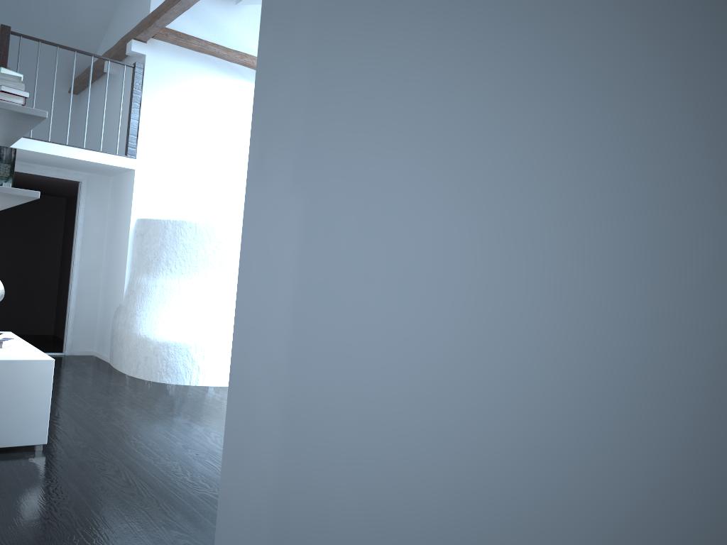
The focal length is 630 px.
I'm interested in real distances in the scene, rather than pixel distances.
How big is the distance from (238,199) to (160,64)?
1694 millimetres

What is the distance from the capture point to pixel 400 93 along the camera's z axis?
0.62 metres

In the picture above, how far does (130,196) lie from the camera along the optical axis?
681cm

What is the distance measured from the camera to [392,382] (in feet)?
1.96

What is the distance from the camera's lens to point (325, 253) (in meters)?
0.70

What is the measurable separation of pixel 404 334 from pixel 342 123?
0.26 metres

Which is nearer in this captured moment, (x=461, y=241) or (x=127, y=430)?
(x=461, y=241)

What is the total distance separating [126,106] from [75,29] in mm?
1735

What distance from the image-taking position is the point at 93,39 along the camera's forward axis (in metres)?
8.23

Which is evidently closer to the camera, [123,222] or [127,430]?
[127,430]

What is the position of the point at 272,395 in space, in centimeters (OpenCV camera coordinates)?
(-11, 15, 77)

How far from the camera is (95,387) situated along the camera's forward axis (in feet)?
17.9

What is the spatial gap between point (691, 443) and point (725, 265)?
11 cm

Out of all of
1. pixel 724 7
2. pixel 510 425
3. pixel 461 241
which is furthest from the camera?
pixel 461 241

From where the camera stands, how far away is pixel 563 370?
452 millimetres

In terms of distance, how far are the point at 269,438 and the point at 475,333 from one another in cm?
36

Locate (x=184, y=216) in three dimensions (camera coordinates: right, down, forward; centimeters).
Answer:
(-202, -63, 709)

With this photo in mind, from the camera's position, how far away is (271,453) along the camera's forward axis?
76cm

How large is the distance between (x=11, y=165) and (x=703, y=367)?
3.77 meters

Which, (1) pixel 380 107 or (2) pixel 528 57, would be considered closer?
(2) pixel 528 57

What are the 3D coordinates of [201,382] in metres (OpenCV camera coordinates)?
(-1.53, 1.04, 5.94)

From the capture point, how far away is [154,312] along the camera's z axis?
6.24 meters

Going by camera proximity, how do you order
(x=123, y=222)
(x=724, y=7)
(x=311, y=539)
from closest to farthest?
(x=724, y=7), (x=311, y=539), (x=123, y=222)
